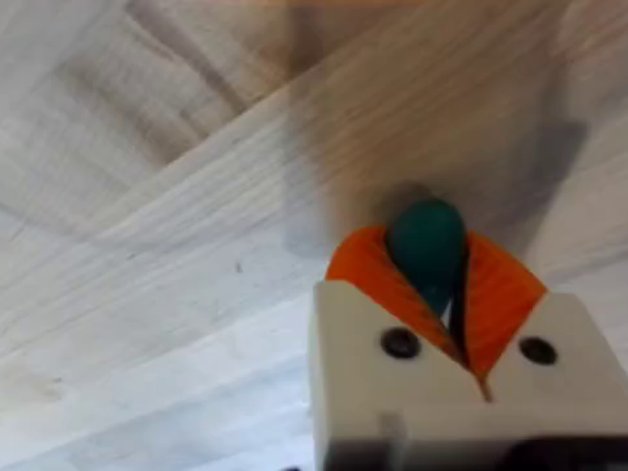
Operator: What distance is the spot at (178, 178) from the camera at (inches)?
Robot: 5.4 in
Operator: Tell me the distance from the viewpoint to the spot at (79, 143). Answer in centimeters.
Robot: 13.0 cm
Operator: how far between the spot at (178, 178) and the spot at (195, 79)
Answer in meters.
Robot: 0.031 m
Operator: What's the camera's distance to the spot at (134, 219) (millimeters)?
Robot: 148 mm
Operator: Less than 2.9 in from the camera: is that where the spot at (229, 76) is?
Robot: no
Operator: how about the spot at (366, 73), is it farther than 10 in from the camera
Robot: no
